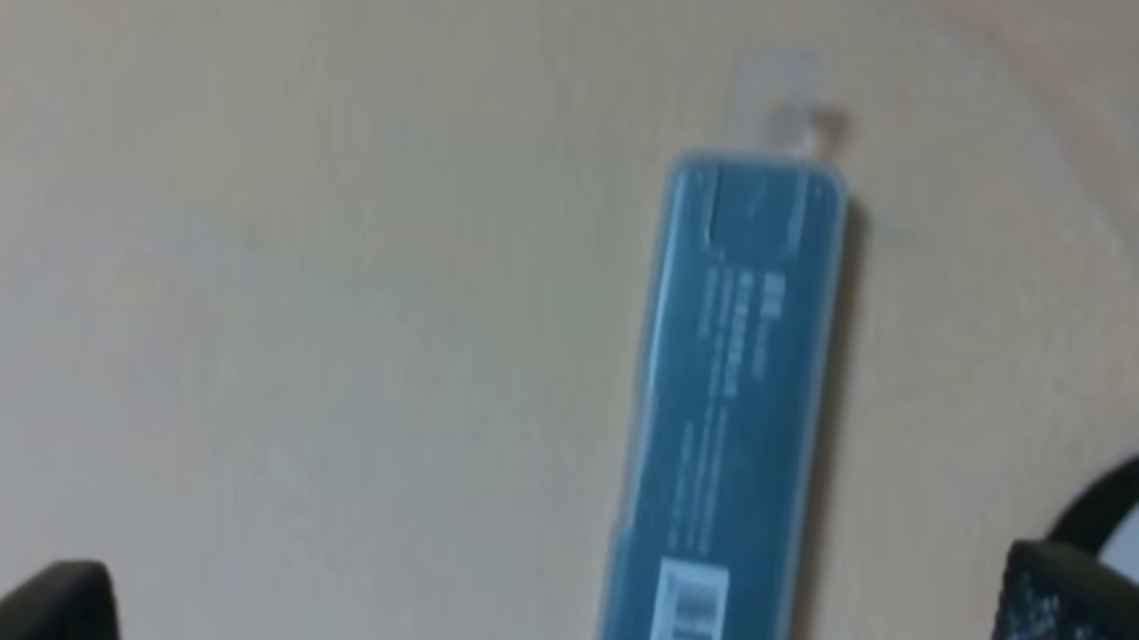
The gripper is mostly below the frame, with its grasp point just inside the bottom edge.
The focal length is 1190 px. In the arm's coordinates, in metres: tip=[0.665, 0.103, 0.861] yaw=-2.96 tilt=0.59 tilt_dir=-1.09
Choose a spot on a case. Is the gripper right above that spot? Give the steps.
Case: pixel (719, 576)
Where the gripper would land: (614, 589)
Gap right in the image: about 0.018 m
Gap up in the image: about 0.003 m
Image right, in the arm's axes = (cos(yaw), sin(yaw)) = (cos(-2.96), sin(-2.96)) = (-0.984, -0.181)
Image up, in the arm's axes = (-sin(yaw), cos(yaw)) = (0.181, -0.984)
Move = gap right * image right + gap up * image up = 0.018 * (-0.984, -0.181) + 0.003 * (0.181, -0.984) = (-0.017, -0.006) m
New position = tip + move = (0.665, 0.103) + (-0.017, -0.006) = (0.648, 0.097) m
Distance to move = sqrt((-0.017)^2 + (-0.006)^2) = 0.018 m
Lined up (within 0.02 m)? 0.018 < 0.02, so yes
